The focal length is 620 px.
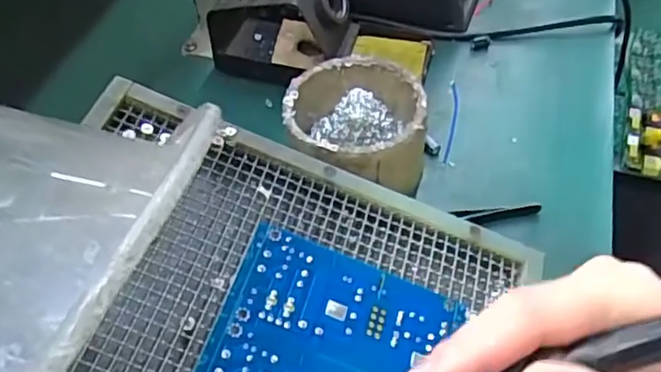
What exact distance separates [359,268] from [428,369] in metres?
0.093

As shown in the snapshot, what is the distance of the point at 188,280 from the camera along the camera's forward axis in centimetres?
28.6

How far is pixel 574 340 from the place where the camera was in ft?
0.662

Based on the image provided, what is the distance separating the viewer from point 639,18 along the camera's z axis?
5.718 feet

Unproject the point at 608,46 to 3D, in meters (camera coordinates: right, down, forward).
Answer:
(0.223, -0.112, 0.505)

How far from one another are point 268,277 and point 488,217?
17.2 centimetres

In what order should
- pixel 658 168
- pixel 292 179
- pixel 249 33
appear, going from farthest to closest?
pixel 658 168
pixel 249 33
pixel 292 179

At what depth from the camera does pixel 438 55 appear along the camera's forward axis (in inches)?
19.79

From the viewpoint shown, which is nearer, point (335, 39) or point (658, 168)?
point (335, 39)

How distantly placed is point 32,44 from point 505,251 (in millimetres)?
780

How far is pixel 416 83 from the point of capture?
0.394 m

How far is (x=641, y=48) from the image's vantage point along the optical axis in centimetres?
118.6

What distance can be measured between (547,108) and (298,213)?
0.233 m

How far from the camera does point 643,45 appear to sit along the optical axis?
1.189 m

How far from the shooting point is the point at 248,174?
1.070 ft

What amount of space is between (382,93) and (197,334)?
0.713 feet

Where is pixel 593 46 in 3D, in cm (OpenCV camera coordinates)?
(21.1, -11.2, 50.4)

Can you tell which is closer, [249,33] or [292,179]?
[292,179]

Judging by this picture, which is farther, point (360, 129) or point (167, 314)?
point (360, 129)

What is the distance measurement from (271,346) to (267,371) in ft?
0.035

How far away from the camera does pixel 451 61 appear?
0.494 meters

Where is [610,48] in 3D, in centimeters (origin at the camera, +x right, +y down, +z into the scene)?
(22.4, -11.0, 50.5)

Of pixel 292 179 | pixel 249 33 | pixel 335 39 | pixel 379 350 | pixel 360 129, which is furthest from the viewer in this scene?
pixel 249 33
